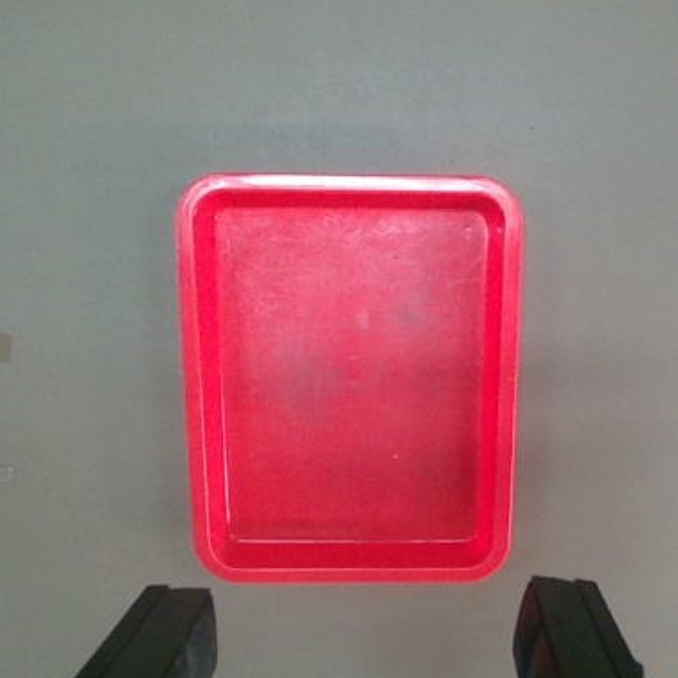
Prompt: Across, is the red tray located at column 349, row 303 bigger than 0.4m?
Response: no

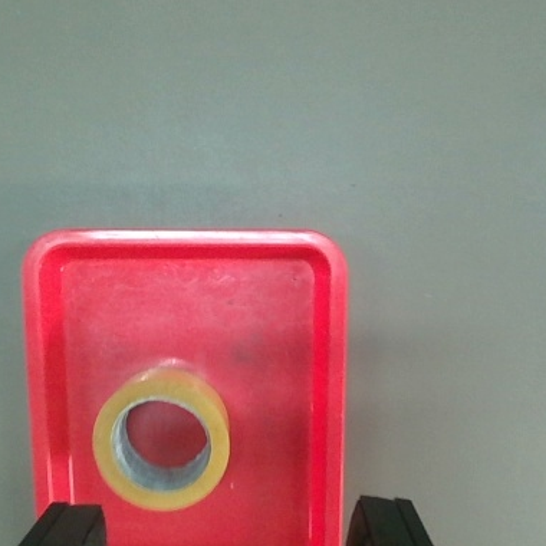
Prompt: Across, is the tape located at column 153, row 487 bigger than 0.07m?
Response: yes

